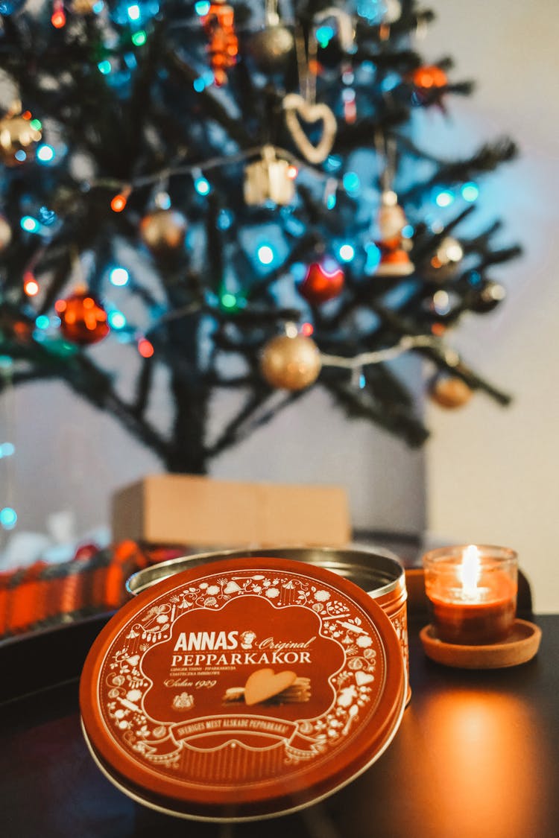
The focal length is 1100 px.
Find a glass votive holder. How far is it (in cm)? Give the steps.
Position in the image: (472, 592)
Edges: (464, 544), (479, 644)
Size in the image = √((479 - 464)² + (644 - 544)²) = 101 px
Real size ≈ 8.2 cm
Distance = focal length × real size / size in the image = 1100 × 8.2 / 101 = 89.3 cm
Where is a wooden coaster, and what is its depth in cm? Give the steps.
Position in the image: (486, 654)
Edges: (425, 652), (539, 645)
Size in the image = √((539 - 425)² + (652 - 645)²) = 114 px
Real size ≈ 8.9 cm
Distance = focal length × real size / size in the image = 1100 × 8.9 / 114 = 85.9 cm
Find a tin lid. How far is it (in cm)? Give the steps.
Position in the image: (243, 690)
Edges: (82, 719), (402, 657)
Size in the image = √((402 - 82)² + (719 - 657)²) = 326 px
Real size ≈ 22.2 cm
Distance = focal length × real size / size in the image = 1100 × 22.2 / 326 = 74.9 cm
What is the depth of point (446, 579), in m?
0.90
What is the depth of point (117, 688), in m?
0.76
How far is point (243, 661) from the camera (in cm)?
76.6
